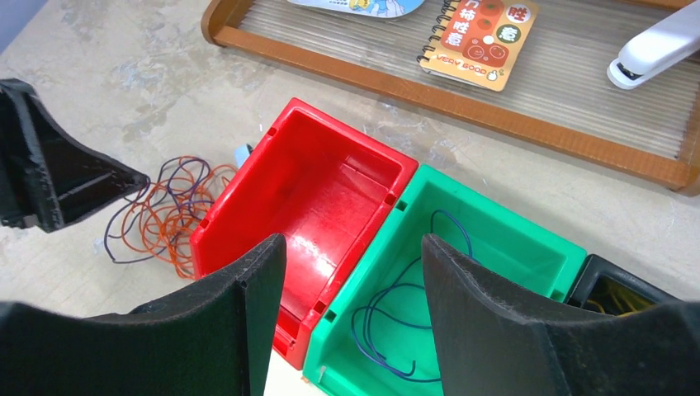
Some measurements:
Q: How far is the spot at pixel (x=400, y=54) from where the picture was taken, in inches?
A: The range from the camera to the spot at pixel (x=400, y=54) is 15 in.
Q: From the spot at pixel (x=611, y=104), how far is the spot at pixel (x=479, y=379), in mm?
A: The direct distance between the spot at pixel (x=611, y=104) and the spot at pixel (x=479, y=379) works out to 342 mm.
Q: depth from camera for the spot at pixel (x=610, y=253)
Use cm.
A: The spot at pixel (x=610, y=253) sits 29 cm from the camera.
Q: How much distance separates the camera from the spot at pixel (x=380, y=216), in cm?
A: The estimated depth of the spot at pixel (x=380, y=216) from the camera is 25 cm.
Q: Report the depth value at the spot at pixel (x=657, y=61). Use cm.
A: Looking through the camera, the spot at pixel (x=657, y=61) is about 28 cm away.
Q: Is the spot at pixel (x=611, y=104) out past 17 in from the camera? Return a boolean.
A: false
